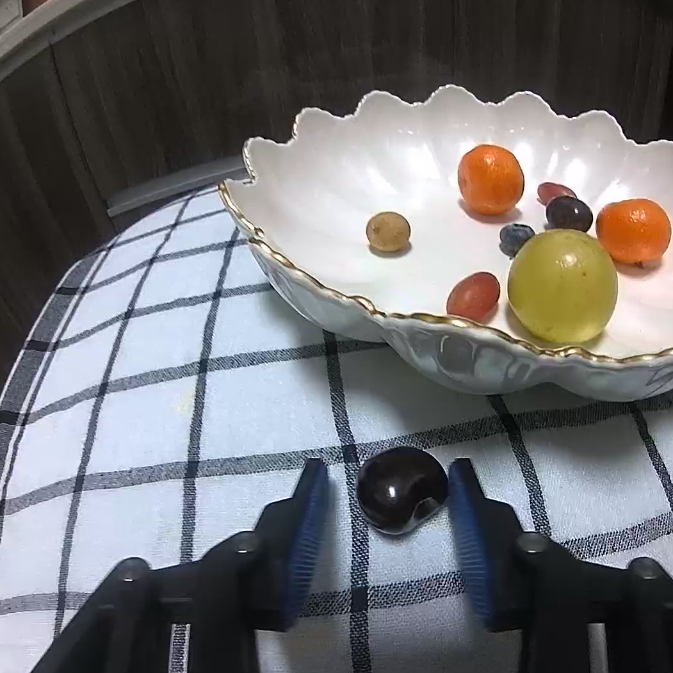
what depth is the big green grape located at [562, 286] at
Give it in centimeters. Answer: Approximately 13.4 cm.
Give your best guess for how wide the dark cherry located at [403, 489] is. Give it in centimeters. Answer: Approximately 2.8 cm.
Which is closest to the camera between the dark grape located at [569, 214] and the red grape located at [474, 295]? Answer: The red grape.
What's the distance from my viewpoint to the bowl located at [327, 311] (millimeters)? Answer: Approximately 117 mm.
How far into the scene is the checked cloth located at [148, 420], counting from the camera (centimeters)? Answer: Approximately 14.9 cm.
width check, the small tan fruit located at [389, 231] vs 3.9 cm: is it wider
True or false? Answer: False.
